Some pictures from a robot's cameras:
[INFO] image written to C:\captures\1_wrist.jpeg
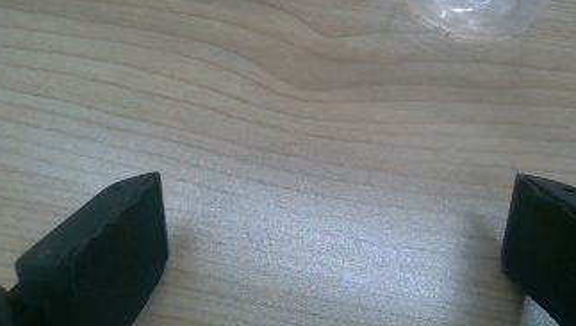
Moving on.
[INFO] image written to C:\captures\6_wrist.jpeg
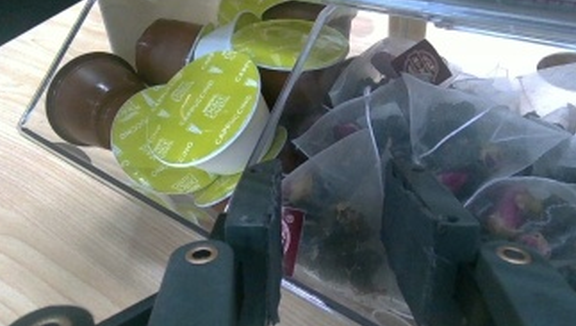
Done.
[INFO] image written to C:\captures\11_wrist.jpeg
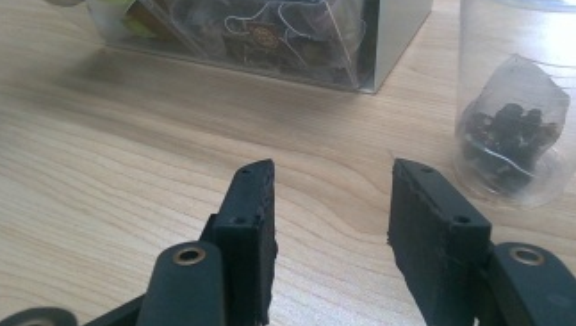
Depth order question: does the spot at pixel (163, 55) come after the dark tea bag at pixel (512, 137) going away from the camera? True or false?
true

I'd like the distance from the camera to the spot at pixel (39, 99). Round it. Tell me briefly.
Roughly 30 centimeters from the viewpoint.

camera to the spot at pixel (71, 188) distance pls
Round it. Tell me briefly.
The camera is 22 centimeters from the spot at pixel (71, 188).

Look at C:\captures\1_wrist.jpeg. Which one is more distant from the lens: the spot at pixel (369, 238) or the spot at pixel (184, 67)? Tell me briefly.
That would be the spot at pixel (184, 67).

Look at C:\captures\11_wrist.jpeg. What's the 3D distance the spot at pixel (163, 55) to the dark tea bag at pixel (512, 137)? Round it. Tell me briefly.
approx 27 centimeters

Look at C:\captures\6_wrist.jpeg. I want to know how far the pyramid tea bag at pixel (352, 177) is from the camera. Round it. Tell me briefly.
Close to 13 centimeters.

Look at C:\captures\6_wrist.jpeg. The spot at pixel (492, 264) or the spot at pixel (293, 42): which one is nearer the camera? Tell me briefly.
The nearer one is the spot at pixel (492, 264).

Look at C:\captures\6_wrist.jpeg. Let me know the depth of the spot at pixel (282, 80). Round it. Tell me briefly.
The camera is 16 centimeters from the spot at pixel (282, 80).

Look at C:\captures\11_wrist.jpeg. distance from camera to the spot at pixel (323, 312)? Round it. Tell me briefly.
It's roughly 15 centimeters from the lens.

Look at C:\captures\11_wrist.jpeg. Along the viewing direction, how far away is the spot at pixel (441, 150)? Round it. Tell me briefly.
Somewhere near 20 centimeters.

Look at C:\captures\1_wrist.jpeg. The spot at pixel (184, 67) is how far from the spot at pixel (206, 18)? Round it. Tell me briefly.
It's about 2 centimeters.

